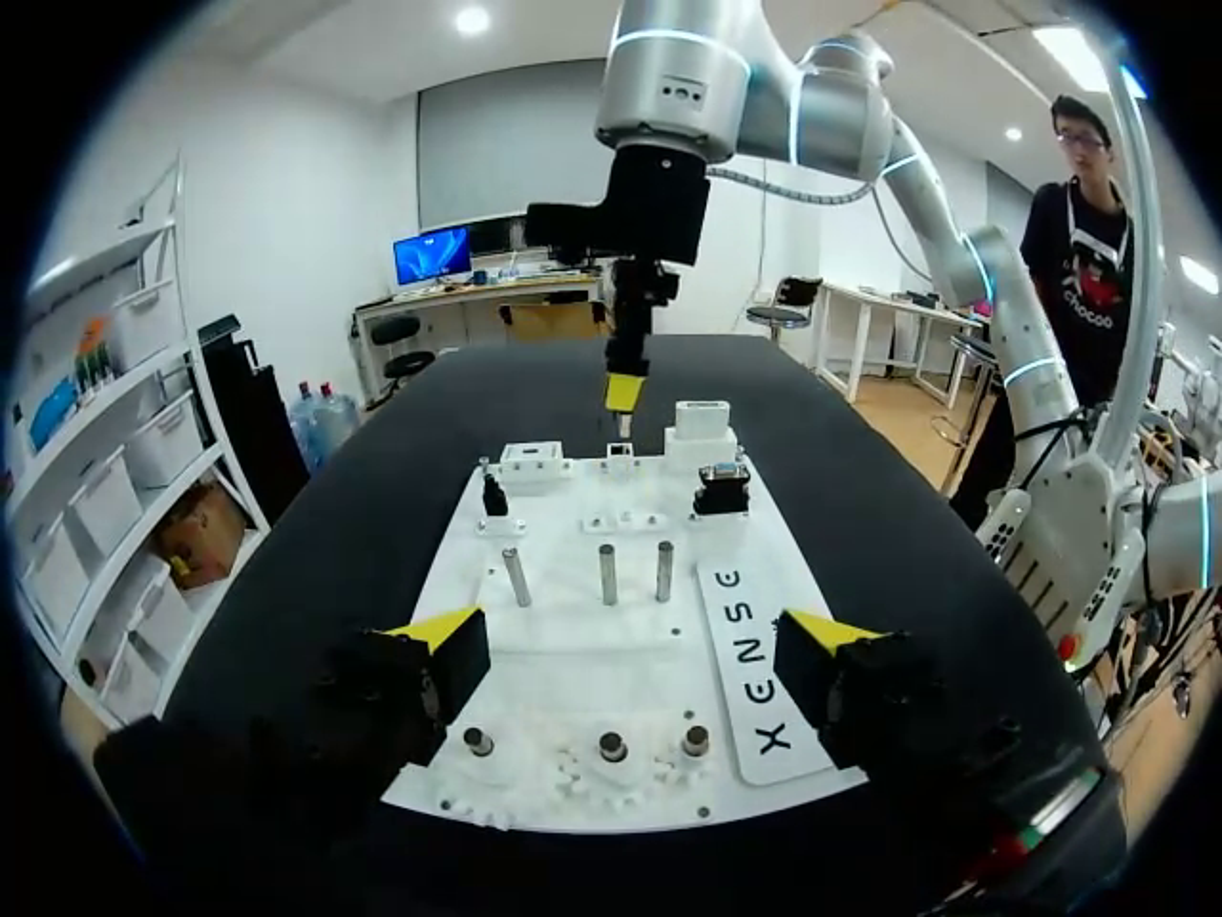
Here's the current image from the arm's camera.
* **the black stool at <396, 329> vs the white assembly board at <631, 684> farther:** black stool
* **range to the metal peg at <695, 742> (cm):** 12
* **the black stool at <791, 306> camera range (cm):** 226
